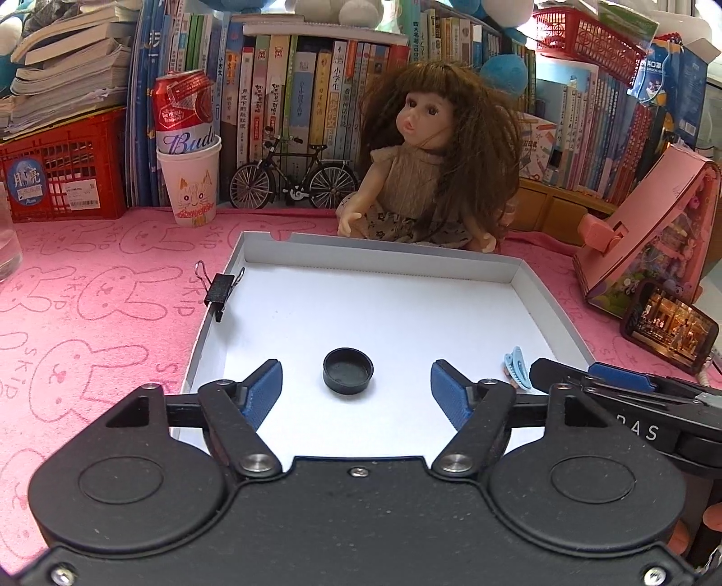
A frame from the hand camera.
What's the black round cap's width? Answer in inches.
I'd put it at 1.3 inches.
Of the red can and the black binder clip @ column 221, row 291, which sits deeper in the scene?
Looks like the red can.
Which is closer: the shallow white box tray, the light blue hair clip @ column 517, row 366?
I'd say the light blue hair clip.
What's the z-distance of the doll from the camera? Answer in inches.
Roughly 13.2 inches.
